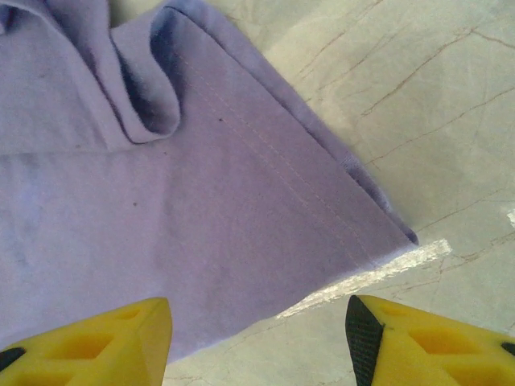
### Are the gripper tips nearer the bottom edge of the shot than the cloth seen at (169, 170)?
yes

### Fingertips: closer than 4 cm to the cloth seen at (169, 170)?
no

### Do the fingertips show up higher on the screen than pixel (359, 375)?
yes

